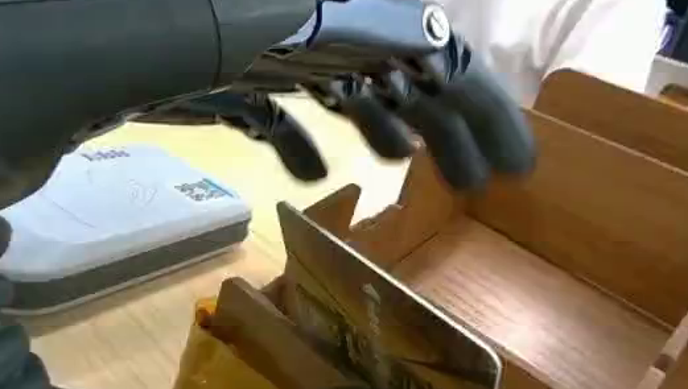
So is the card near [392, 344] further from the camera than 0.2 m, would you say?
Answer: No.
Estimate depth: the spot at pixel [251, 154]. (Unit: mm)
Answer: Approximately 438 mm.
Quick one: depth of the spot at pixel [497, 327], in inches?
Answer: Approximately 7.3 in.
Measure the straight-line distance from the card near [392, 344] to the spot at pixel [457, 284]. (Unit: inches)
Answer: Approximately 4.1 in.
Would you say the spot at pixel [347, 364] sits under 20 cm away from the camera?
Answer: Yes.
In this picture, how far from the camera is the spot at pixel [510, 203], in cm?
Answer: Approximately 22.4 cm.
